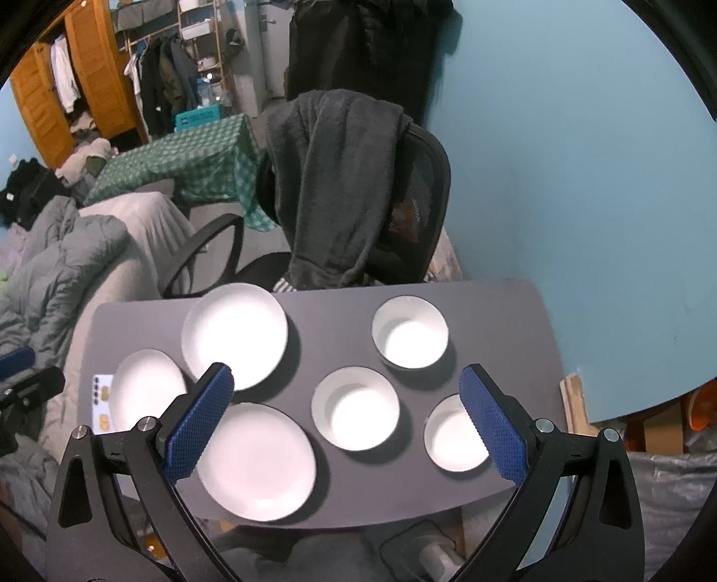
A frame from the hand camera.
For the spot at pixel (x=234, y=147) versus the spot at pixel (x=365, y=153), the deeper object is the spot at pixel (x=234, y=147).
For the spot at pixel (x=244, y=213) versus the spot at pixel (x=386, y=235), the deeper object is the spot at pixel (x=244, y=213).
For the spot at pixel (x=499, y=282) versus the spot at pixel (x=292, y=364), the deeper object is the spot at pixel (x=499, y=282).
